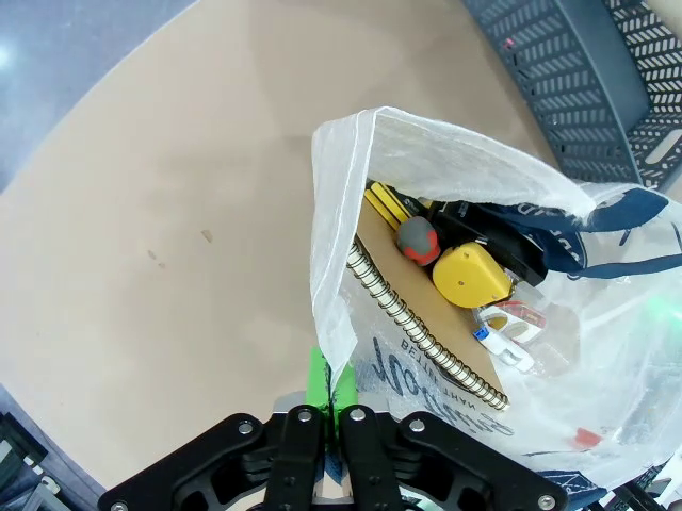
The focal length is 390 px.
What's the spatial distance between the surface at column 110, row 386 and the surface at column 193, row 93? 325mm or so.
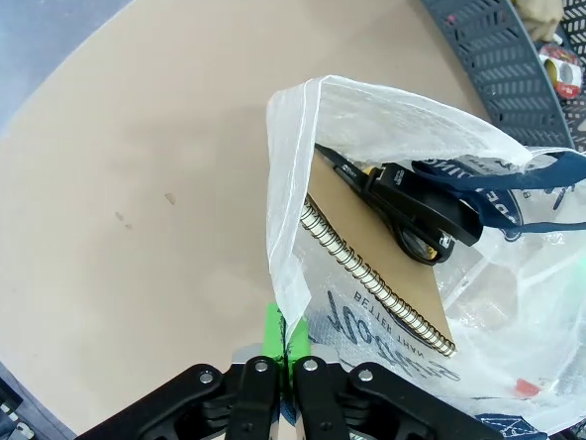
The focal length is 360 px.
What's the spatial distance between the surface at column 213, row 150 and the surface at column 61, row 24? 1071mm or so.
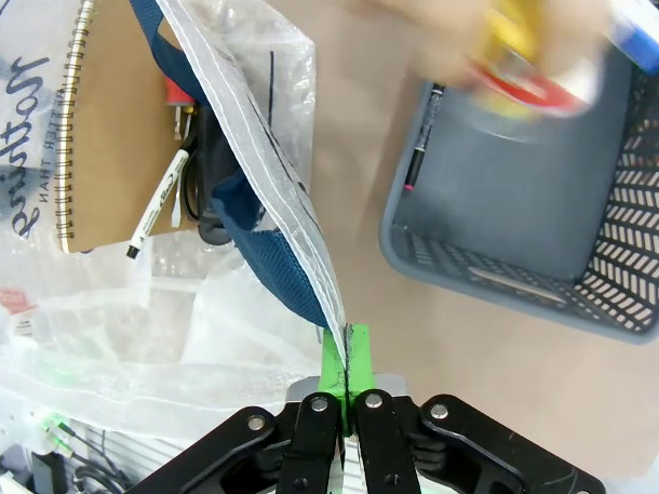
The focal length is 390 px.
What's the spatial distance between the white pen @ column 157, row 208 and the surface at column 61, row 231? 82mm or so.
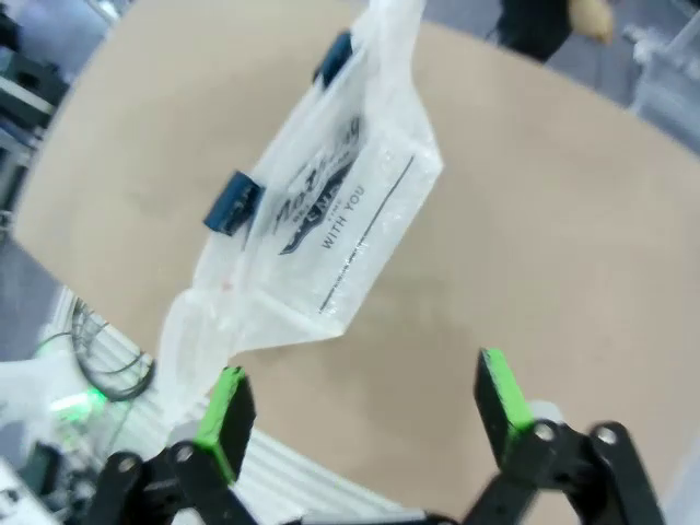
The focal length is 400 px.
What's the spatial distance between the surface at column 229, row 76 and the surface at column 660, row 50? 2002mm or so.
